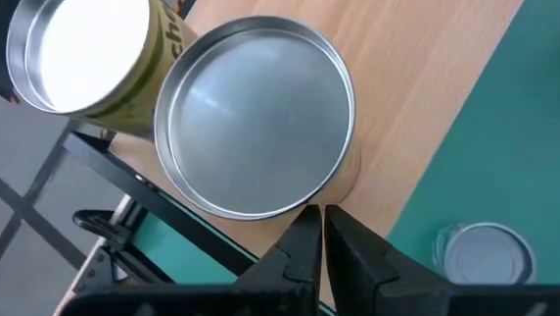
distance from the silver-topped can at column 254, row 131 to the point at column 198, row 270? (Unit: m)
0.295
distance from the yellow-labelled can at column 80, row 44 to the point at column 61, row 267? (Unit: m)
1.631
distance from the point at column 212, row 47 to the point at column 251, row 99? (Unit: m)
0.024
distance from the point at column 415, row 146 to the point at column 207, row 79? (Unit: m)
0.126
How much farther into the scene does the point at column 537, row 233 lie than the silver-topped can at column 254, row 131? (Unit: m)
0.170
